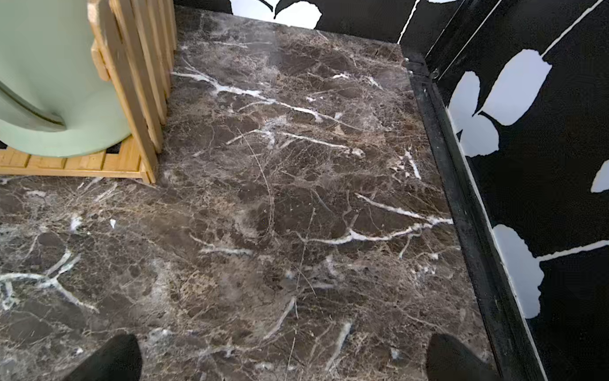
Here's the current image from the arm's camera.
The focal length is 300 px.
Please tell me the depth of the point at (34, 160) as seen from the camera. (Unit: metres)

0.245 metres.

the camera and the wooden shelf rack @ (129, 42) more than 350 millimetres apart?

No.

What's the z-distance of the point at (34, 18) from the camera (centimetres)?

16.4 centimetres.

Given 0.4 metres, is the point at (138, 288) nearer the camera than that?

Yes.

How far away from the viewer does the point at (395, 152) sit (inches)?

15.3 inches.

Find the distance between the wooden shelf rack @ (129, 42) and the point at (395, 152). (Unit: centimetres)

31.2 centimetres.

